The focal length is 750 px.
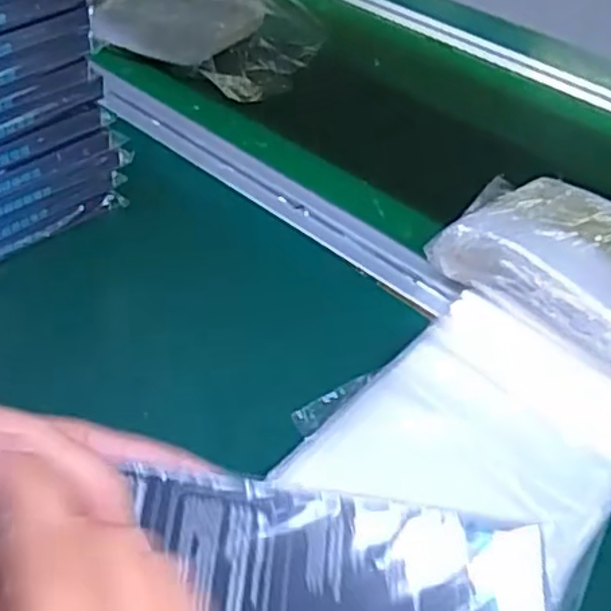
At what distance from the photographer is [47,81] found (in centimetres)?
41.6

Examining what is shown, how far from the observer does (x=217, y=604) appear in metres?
0.26

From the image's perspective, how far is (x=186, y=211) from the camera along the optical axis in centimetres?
53.9

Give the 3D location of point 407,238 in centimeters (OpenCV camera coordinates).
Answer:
(7.0, -5.0, 54.6)

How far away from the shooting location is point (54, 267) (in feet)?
1.60

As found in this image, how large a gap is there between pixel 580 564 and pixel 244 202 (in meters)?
0.31

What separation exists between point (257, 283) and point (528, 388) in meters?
0.18

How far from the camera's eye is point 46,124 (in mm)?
432

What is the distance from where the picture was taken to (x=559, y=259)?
18.36 inches

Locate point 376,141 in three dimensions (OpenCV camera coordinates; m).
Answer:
(0.060, -0.148, 0.666)

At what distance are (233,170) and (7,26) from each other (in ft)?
0.78

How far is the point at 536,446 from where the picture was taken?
1.409 feet

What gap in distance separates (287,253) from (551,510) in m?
0.23

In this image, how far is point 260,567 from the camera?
0.865ft

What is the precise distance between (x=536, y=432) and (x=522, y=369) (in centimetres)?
4.3

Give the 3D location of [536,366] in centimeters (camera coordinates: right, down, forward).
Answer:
(13.2, 3.2, 46.7)

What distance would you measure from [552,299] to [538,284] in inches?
0.44

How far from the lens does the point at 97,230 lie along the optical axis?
50.8cm
